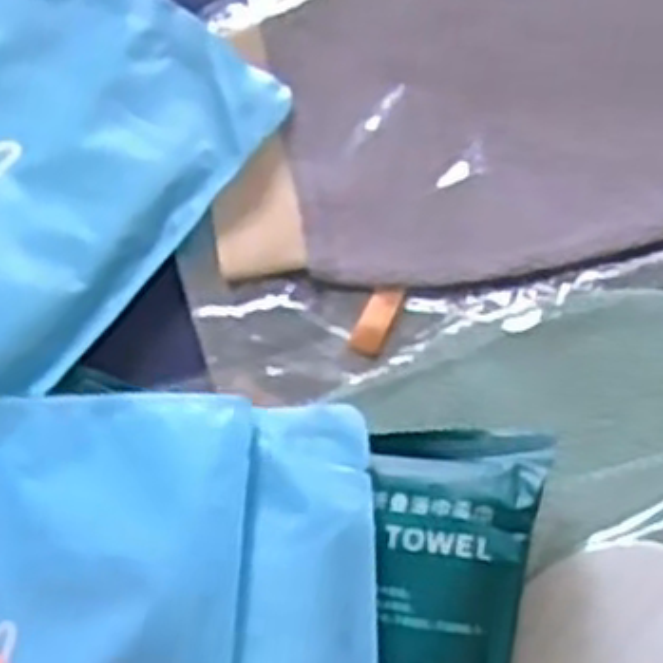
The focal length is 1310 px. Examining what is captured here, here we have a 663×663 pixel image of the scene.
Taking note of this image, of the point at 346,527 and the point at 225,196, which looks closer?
the point at 346,527

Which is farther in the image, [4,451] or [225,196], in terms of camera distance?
[225,196]

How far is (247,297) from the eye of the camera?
0.450 m

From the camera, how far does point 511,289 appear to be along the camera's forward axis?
43.5 centimetres

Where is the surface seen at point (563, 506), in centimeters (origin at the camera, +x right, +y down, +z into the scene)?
(7.4, 5.6, 41.7)

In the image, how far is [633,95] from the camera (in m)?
0.445

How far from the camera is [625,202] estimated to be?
439 millimetres

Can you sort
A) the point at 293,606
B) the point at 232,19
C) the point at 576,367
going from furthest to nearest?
the point at 232,19 → the point at 576,367 → the point at 293,606

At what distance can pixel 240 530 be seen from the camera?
1.270 feet

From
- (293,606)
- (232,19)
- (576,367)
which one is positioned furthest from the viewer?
(232,19)

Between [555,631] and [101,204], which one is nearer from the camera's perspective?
[555,631]

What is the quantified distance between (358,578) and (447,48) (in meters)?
0.186

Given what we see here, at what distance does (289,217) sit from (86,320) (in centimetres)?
7.8

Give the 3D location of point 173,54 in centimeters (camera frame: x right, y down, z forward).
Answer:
(-5.5, -9.5, 47.1)

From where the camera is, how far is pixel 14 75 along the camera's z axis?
48.2 cm

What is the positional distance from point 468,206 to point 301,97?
0.230 ft

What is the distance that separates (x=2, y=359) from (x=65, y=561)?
3.48 inches

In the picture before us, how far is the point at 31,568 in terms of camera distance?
0.395 m

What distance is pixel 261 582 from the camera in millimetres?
383

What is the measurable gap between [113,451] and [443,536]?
105 mm

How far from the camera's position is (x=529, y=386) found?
0.426m

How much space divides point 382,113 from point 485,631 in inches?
7.07

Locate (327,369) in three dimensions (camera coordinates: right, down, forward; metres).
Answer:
(-0.001, 0.013, 0.438)
